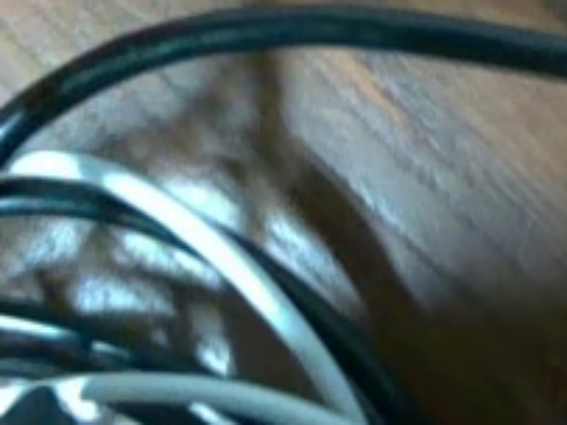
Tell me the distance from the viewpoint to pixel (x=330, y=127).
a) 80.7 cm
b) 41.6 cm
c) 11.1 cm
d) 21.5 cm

c)

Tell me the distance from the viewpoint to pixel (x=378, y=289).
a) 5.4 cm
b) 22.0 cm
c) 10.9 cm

c)

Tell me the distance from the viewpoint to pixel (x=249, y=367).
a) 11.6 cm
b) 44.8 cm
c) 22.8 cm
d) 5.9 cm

a)

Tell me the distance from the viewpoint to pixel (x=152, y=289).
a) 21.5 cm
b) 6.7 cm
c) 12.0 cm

c)

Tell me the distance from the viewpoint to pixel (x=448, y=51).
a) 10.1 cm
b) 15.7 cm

a)

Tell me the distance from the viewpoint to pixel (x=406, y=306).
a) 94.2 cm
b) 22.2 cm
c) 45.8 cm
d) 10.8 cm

d)

